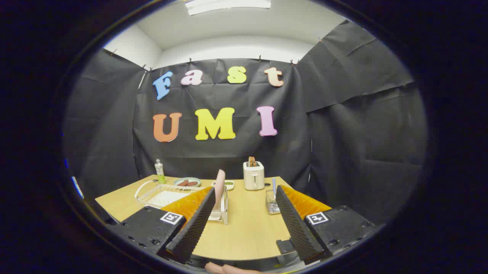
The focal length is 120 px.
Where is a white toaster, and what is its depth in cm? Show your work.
Location: (254, 175)
Edges: (243, 176), (264, 174)
Span in the image = sqrt((264 - 243)**2 + (176 - 174)**2) = 21 px
Real span ~ 11.9 cm
Distance from the camera = focal length * real span / span in the image = 120 * 11.9 / 21 = 68.0 cm
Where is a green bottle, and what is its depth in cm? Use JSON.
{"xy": [160, 172], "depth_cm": 66.8}
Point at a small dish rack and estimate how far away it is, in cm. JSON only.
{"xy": [223, 211], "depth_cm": 34.6}
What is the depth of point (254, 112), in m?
1.070
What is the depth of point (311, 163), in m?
1.054
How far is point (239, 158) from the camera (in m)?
1.038
